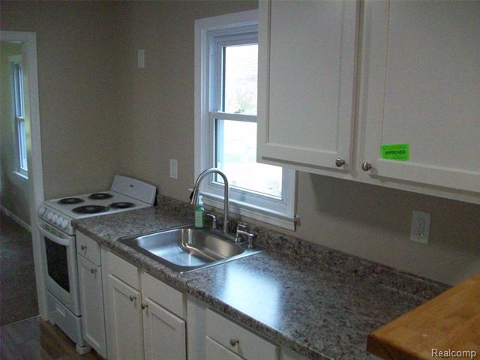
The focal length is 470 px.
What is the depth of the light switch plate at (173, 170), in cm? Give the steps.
Edge pixels: (173, 158), (173, 179)
Physical size ≈ 13.5 cm
Size in the image = 179 - 158 = 21 px
Depth = focal length × physical size / size in the image = 470 × 13.5 / 21 = 302.1 cm
